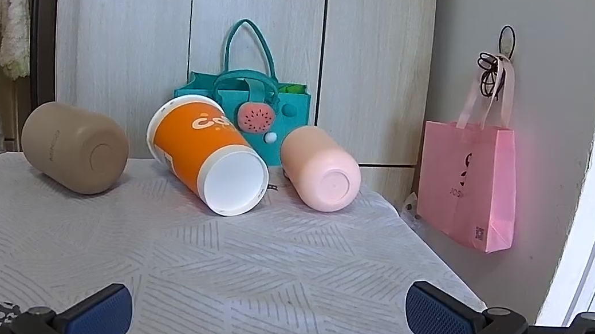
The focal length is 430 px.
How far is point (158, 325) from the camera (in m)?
0.207
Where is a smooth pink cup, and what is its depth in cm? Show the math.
Pixel: (320, 170)
Endpoints: (296, 191), (340, 147)
Span in pixels = sqrt((340 - 296)**2 + (191 - 147)**2) = 62 px
True span ~ 5.6 cm
Depth = focal length * true span / span in pixels = 430 * 5.6 / 62 = 38.8 cm
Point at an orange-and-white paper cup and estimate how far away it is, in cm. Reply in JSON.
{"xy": [205, 158], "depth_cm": 34.0}
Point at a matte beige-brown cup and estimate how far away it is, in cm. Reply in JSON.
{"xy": [74, 147], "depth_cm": 33.4}
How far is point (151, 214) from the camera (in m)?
0.338
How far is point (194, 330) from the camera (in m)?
0.207
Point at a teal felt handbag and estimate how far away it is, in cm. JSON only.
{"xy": [248, 90], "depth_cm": 92.5}
